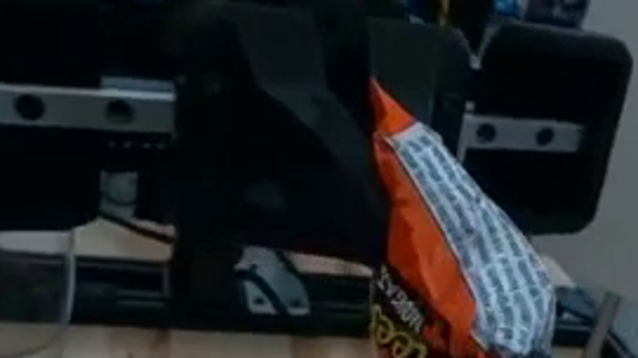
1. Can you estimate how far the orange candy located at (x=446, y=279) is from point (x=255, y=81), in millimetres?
Roughly 82 millimetres
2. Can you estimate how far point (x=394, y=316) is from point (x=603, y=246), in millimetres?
Roughly 341 millimetres
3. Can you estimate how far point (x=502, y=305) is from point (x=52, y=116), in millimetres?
Roughly 128 millimetres
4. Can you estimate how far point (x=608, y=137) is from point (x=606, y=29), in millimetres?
Roughly 216 millimetres
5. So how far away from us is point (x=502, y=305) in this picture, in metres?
Roughly 0.106 metres
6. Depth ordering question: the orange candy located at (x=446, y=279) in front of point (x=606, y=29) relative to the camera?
Yep
